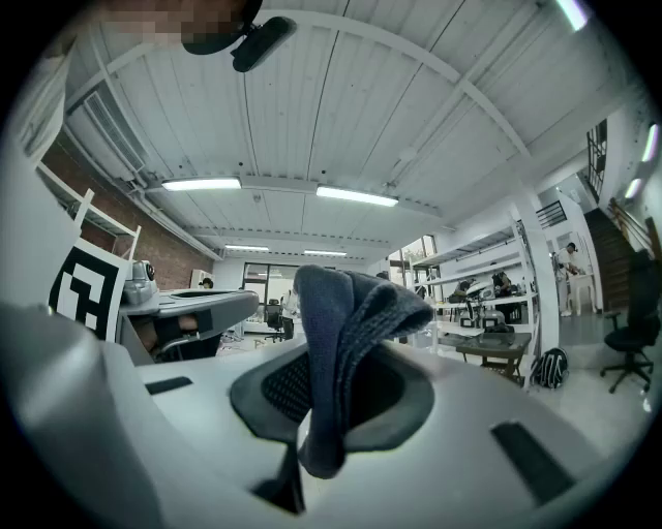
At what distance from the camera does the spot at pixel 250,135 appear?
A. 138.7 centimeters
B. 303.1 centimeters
A. 138.7 centimeters
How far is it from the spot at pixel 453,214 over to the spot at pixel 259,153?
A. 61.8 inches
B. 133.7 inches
B. 133.7 inches
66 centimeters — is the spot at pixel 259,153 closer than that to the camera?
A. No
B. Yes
A. No
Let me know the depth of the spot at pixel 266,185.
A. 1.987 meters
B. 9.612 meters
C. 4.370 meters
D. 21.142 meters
A. 1.987 meters
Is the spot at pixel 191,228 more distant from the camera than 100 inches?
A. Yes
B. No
A. Yes
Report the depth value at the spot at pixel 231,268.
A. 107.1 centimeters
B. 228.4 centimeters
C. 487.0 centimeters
C. 487.0 centimeters
